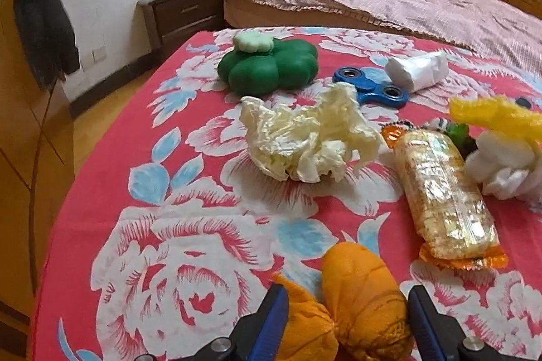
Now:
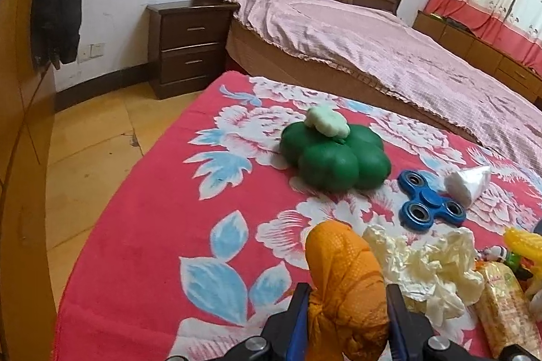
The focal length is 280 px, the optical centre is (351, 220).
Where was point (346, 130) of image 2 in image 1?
[268, 43]
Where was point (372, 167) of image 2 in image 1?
[292, 67]
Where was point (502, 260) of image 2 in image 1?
[442, 131]
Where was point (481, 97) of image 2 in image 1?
[486, 18]
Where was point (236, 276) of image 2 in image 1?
[164, 171]
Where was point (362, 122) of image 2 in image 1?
[311, 40]
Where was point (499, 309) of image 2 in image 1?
[416, 173]
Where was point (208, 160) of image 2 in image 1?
[164, 100]
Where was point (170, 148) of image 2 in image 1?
[138, 101]
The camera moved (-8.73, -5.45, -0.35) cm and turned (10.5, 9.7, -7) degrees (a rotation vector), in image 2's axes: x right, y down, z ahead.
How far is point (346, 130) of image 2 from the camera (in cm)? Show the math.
Match in image 1: (268, 43)
Lens distortion: too large to triangulate
Depth by eye ≈ 21.7 cm
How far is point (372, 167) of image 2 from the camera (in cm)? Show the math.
Match in image 1: (292, 67)
Lens distortion: too large to triangulate
Depth by eye ≈ 21.8 cm
